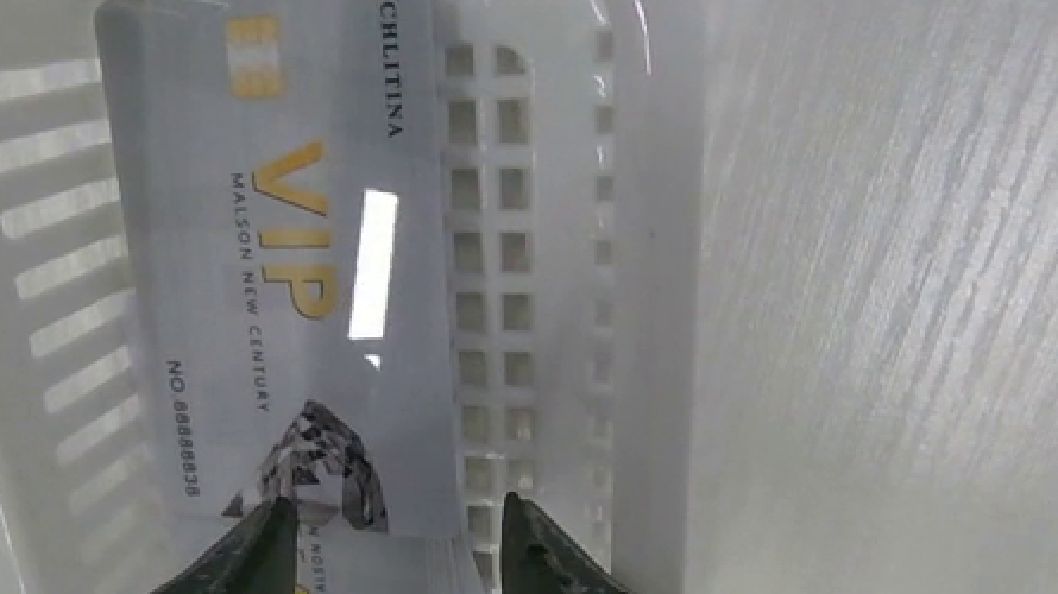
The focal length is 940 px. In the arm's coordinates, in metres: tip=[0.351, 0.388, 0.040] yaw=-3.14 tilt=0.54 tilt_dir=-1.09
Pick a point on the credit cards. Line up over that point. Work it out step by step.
Credit cards: at (284, 217)
Where the gripper would land: (418, 480)
Gap right in the image ≈ -0.021 m
Gap up in the image ≈ 0.044 m
Image right, in the arm's axes = (cos(yaw), sin(yaw)) = (cos(-3.14), sin(-3.14)) = (-1.000, -0.002)
Image up, in the arm's axes = (-sin(yaw), cos(yaw)) = (0.002, -1.000)
Move = gap right × image right + gap up × image up = -0.021 × (-1.000, -0.002) + 0.044 × (0.002, -1.000) = (0.021, -0.044) m
Target = tip + move = (0.351, 0.388) + (0.021, -0.044) = (0.372, 0.344) m
Distance to move = √(0.021² + (-0.044)²) = 0.049 m
Lined up to begin with (within 0.02 m)? 0.049 ≥ 0.02, so no
